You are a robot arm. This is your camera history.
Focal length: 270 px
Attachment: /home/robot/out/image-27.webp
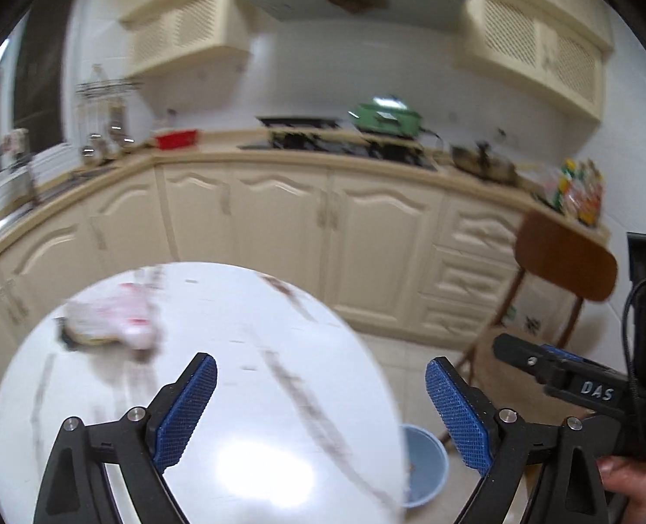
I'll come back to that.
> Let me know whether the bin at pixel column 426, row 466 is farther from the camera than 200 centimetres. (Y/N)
N
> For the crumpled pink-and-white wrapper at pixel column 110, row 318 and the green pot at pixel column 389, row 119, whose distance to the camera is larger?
the green pot
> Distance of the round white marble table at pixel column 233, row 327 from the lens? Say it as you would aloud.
thirty-two centimetres
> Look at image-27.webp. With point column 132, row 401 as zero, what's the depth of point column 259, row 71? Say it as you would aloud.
one hundred ten centimetres
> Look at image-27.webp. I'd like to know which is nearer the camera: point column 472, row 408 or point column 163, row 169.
point column 472, row 408
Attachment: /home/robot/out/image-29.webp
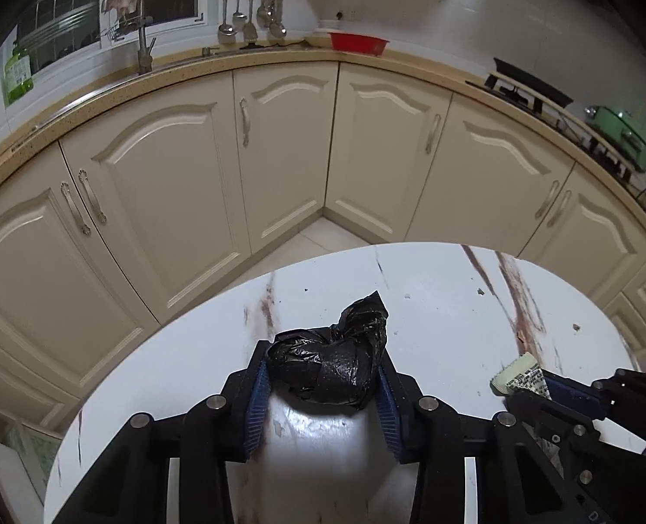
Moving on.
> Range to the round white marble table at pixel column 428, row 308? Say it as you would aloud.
thirteen centimetres
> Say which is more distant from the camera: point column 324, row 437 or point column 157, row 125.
point column 157, row 125
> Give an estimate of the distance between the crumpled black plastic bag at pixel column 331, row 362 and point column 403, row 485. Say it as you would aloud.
six centimetres
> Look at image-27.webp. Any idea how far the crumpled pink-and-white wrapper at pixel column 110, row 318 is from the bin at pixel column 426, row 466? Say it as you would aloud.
ninety-five centimetres
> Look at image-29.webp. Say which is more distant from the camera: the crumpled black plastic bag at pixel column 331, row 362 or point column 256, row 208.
point column 256, row 208
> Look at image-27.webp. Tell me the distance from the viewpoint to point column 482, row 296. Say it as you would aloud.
one hundred twelve centimetres
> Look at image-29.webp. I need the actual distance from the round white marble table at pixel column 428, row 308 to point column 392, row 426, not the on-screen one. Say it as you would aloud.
seven centimetres
